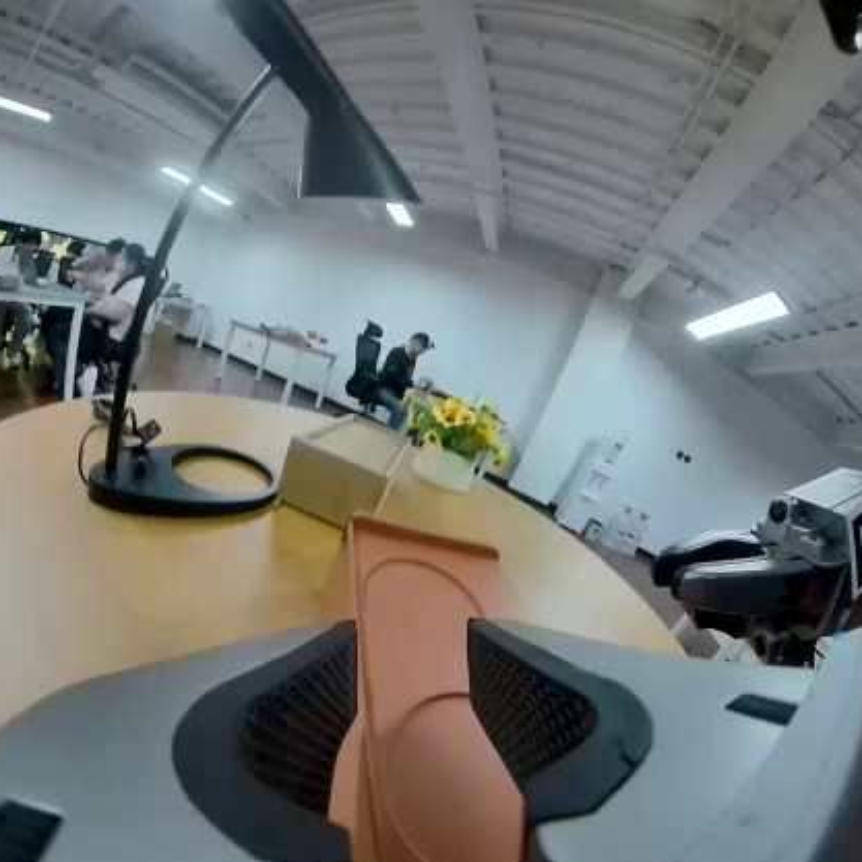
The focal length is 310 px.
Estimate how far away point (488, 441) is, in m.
0.519
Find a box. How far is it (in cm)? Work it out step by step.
Pixel: (340, 472)
Edge pixels: (289, 444), (387, 489)
Span in the image = sqrt((387 - 289)**2 + (489 - 444)**2) = 108 px
Real span ~ 10.8 cm
Depth = focal length * real span / span in the image = 310 * 10.8 / 108 = 31.0 cm
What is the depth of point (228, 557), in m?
0.214
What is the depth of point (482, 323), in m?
3.777
